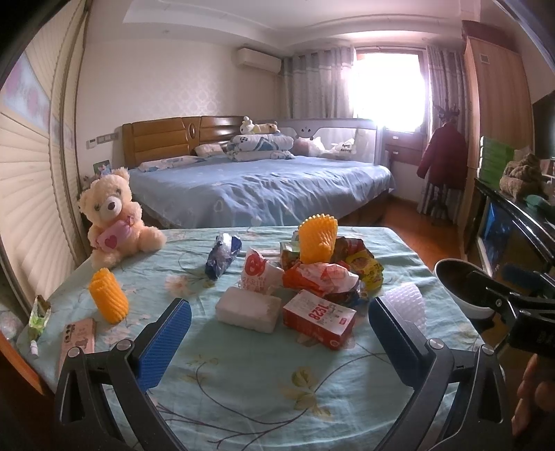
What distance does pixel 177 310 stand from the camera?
9.2cm

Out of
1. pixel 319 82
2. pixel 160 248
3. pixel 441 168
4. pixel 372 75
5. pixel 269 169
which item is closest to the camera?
pixel 160 248

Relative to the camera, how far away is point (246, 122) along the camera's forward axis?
1782 mm

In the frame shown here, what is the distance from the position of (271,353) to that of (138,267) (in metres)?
0.335

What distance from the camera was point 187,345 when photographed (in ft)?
0.755

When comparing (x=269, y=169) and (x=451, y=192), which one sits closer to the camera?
(x=269, y=169)

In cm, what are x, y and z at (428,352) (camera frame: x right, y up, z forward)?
(5.5, -4.2, 5.7)

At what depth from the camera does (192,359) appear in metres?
0.212

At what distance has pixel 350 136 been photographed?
2048 millimetres

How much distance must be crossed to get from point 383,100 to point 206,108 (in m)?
2.292

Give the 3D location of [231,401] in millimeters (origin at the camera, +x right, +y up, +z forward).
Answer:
(-51, -167, 169)

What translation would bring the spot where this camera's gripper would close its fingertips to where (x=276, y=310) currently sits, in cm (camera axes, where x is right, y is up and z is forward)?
(-0.6, -5.8, 13.3)

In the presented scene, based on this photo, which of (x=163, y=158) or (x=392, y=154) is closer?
(x=163, y=158)

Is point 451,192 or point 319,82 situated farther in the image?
point 319,82

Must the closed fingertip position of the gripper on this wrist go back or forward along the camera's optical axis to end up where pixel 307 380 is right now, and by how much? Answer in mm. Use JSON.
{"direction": "forward", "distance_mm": 64}

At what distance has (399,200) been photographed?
246.0 centimetres

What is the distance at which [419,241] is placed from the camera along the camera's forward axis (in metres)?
1.543

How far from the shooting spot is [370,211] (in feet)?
4.866

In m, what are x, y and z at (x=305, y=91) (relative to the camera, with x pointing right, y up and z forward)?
(0.375, 2.232, 2.695)

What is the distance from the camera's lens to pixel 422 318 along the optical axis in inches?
8.19

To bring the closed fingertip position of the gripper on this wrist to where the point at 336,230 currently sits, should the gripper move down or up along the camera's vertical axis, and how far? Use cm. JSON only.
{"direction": "up", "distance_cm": 4.8}

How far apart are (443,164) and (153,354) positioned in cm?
239.3

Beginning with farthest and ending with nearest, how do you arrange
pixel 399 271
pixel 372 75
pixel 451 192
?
1. pixel 372 75
2. pixel 451 192
3. pixel 399 271

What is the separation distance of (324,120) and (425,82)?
1428 millimetres

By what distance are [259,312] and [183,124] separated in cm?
256.7

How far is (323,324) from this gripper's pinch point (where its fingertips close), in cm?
13.5

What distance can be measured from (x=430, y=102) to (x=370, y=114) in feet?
2.864
